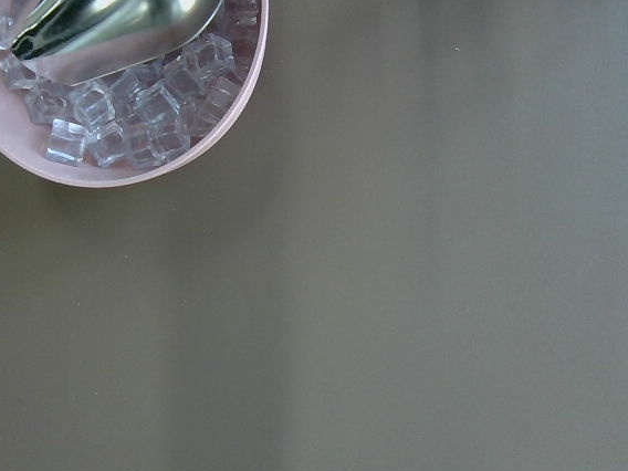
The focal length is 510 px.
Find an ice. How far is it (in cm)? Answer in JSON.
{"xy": [69, 137], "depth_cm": 33.8}
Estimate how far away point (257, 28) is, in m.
0.319
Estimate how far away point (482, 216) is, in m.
0.356
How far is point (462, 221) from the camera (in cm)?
35.8
